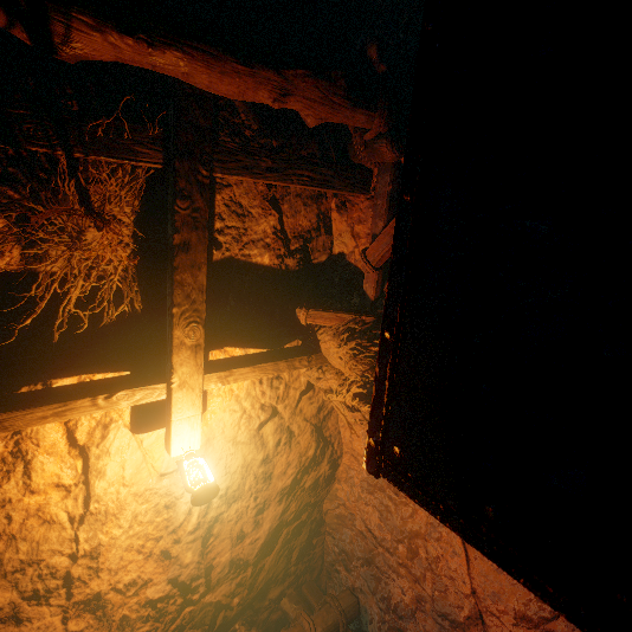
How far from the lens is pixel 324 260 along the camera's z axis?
4477 millimetres

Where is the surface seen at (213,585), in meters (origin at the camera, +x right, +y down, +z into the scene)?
(-1.20, 3.12, 4.55)

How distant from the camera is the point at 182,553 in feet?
13.7

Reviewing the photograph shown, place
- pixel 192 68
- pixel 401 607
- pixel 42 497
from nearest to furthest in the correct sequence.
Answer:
1. pixel 192 68
2. pixel 42 497
3. pixel 401 607

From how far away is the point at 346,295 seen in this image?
4.42 meters

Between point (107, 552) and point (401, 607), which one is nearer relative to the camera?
point (107, 552)

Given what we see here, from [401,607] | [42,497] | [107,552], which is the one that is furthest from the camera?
[401,607]

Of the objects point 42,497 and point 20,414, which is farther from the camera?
point 42,497

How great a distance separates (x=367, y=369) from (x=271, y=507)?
2.52 metres

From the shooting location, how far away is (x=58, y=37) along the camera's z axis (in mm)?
1900

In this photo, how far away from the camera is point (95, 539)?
352 centimetres

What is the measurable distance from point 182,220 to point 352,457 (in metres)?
4.01

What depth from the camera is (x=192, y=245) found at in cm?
293

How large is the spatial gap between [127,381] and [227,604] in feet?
11.2

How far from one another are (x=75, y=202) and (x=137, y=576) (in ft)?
12.0

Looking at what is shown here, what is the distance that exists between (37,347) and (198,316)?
3.90 ft

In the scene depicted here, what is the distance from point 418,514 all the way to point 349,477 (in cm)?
107

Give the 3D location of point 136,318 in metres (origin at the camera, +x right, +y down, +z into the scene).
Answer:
(-1.51, 0.02, 3.13)

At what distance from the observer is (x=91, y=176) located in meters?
2.58

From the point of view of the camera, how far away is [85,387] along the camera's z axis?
2941 millimetres

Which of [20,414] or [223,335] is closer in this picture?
[20,414]

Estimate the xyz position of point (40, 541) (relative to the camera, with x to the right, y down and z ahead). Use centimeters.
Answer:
(-238, 193, 328)

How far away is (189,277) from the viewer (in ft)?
9.82
